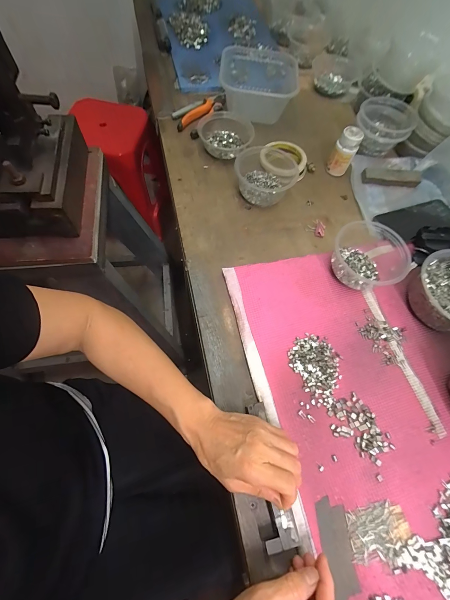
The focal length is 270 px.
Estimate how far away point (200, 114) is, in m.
0.615
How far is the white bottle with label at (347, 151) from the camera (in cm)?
55.8
